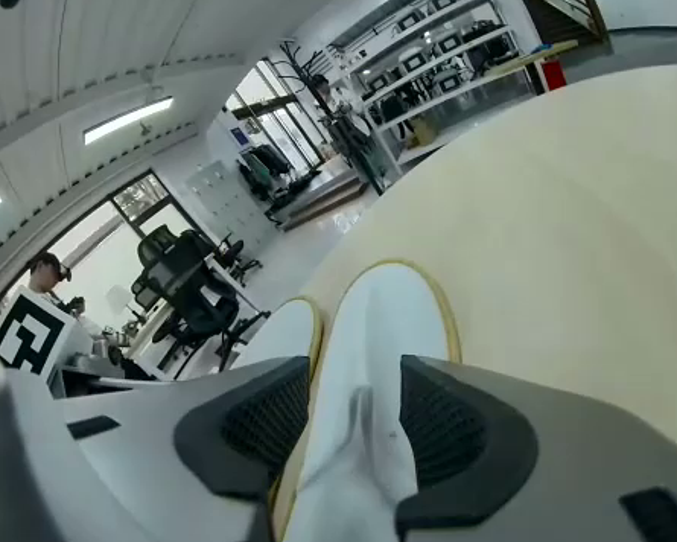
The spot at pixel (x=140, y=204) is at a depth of 3.38 m.
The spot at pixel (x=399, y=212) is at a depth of 0.32 m.
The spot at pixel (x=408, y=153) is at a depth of 2.69 m.
